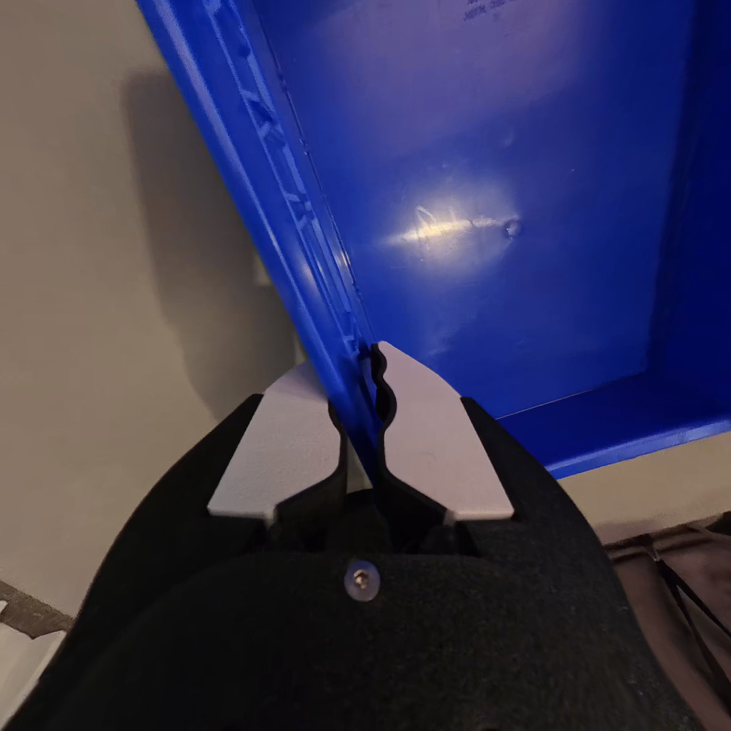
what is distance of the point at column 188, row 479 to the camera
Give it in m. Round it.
Its depth is about 0.07m.
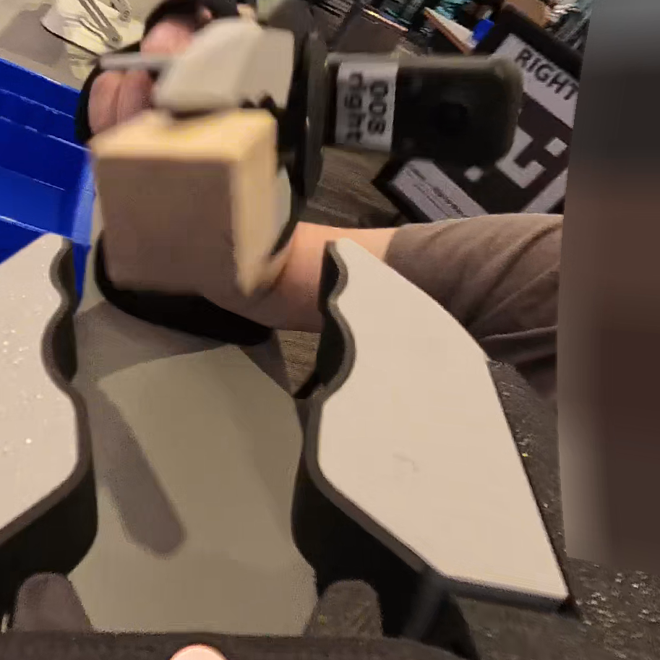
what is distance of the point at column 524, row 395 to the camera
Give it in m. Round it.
Its depth is about 0.10m.
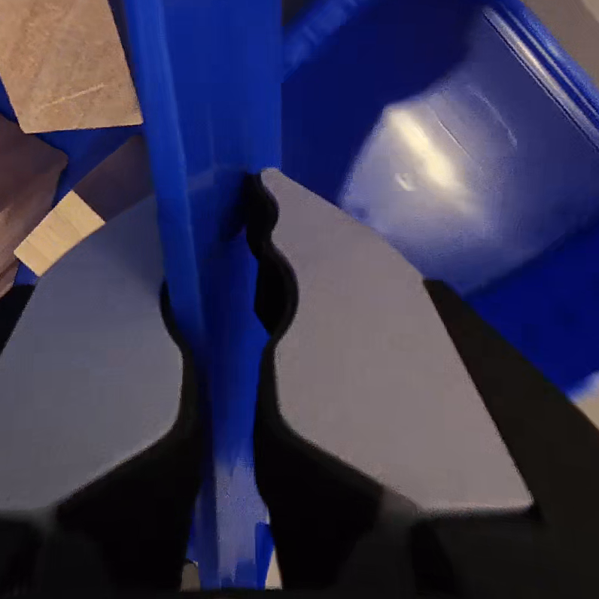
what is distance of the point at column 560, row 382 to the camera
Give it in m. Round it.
Its depth is about 0.31m.
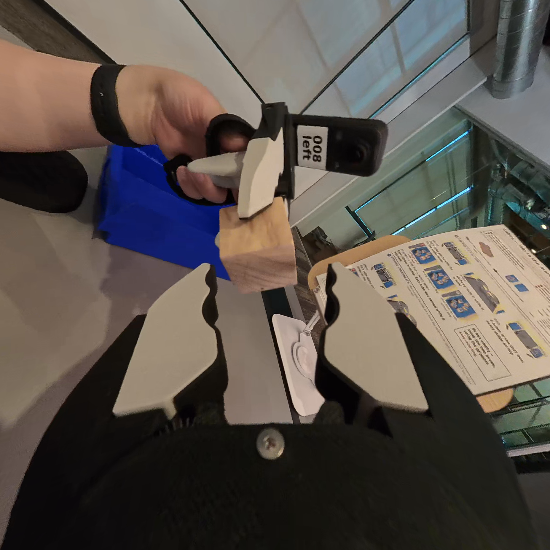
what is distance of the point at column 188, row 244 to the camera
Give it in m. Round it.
Its depth is about 0.39m.
